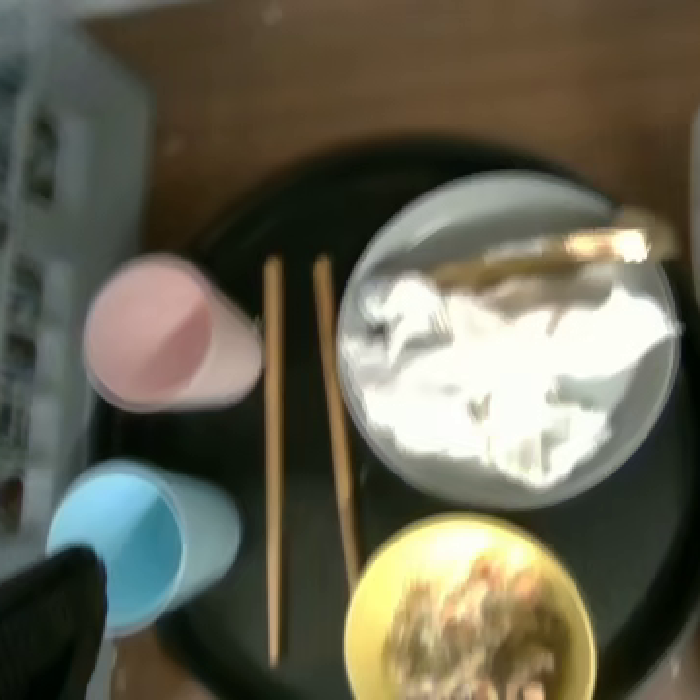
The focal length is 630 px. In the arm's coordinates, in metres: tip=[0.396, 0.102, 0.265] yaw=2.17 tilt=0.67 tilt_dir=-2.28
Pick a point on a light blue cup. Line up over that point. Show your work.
Light blue cup: pixel (148, 516)
Spot straight below the gripper: (499, 512)
Gap right in the image ≈ -0.189 m
Gap up in the image ≈ -0.004 m
Image right, in the arm's axes = (cos(yaw), sin(yaw)) = (cos(2.17), sin(2.17)) = (-0.564, 0.826)
Image up, in the arm's axes = (-sin(yaw), cos(yaw)) = (-0.826, -0.564)
Move = gap right × image right + gap up × image up = -0.189 × (-0.564, 0.826) + (-0.004) × (-0.826, -0.564) = (0.110, -0.154) m
Target = tip + move = (0.396, 0.102) + (0.110, -0.154) = (0.506, -0.052) m
Distance to move = √(0.110² + (-0.154)²) = 0.189 m
Lined up already (within 0.02 m)? 0.189 ≥ 0.02, so no
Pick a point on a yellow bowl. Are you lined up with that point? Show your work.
Yellow bowl: pixel (434, 551)
Spot straight below the gripper: (499, 512)
Gap right in the image ≈ -0.032 m
Gap up in the image ≈ -0.018 m
Image right, in the arm's axes = (cos(yaw), sin(yaw)) = (cos(2.17), sin(2.17)) = (-0.564, 0.826)
Image up, in the arm's axes = (-sin(yaw), cos(yaw)) = (-0.826, -0.564)
Move = gap right × image right + gap up × image up = -0.032 × (-0.564, 0.826) + (-0.018) × (-0.826, -0.564) = (0.033, -0.016) m
Target = tip + move = (0.396, 0.102) + (0.033, -0.016) = (0.429, 0.086) m
Distance to move = √(0.033² + (-0.016)²) = 0.037 m
Lined up (within 0.02 m)? 0.037 ≥ 0.02, so no
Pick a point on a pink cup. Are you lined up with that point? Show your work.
Pink cup: pixel (170, 339)
Spot straight below the gripper: (499, 512)
Gap right in the image ≈ -0.177 m
Gap up in the image ≈ 0.093 m
Image right, in the arm's axes = (cos(yaw), sin(yaw)) = (cos(2.17), sin(2.17)) = (-0.564, 0.826)
Image up, in the arm's axes = (-sin(yaw), cos(yaw)) = (-0.826, -0.564)
Move = gap right × image right + gap up × image up = -0.177 × (-0.564, 0.826) + 0.093 × (-0.826, -0.564) = (0.023, -0.199) m
Target = tip + move = (0.396, 0.102) + (0.023, -0.199) = (0.419, -0.097) m
Distance to move = √(0.023² + (-0.199)²) = 0.200 m
Lined up (within 0.02 m)? 0.200 ≥ 0.02, so no
